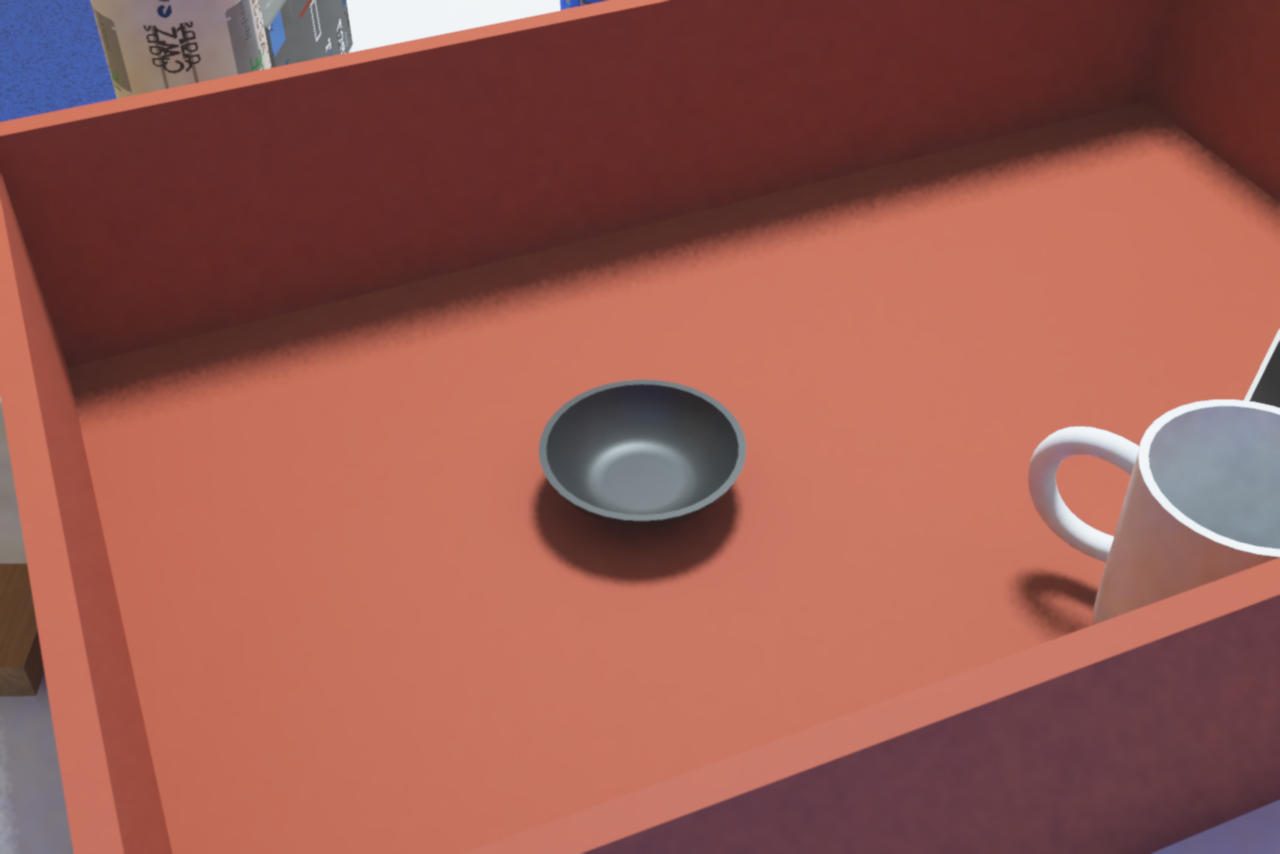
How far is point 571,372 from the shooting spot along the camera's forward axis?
663mm

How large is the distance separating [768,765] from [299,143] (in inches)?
15.23

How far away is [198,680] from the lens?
1.764ft

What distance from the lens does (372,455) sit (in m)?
0.62

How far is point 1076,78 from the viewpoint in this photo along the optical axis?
80.1 cm

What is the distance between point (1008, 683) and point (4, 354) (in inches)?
13.03

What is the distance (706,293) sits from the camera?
27.76 inches

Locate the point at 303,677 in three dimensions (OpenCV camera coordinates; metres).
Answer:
(-0.120, 0.089, 0.538)

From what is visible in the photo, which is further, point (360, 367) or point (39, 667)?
point (360, 367)

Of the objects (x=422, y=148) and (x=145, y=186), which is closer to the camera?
(x=145, y=186)

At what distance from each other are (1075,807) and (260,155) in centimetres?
41.9

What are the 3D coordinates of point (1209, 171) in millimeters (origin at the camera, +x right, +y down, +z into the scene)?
(295, -132, 779)

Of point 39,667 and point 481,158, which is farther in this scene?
point 481,158

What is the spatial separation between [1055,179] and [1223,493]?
27.1 cm

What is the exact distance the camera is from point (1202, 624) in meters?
0.40

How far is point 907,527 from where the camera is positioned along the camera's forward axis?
591mm

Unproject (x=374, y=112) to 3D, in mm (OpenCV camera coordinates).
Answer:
(-115, -136, 650)

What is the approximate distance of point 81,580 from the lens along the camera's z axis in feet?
1.45

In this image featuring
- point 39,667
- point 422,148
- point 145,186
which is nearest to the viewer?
point 39,667

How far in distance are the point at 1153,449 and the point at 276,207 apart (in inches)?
14.92

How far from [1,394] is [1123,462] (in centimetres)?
37.3

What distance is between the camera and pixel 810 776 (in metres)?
0.37

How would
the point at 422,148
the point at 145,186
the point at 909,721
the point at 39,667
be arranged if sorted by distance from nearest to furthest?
the point at 909,721 → the point at 39,667 → the point at 145,186 → the point at 422,148
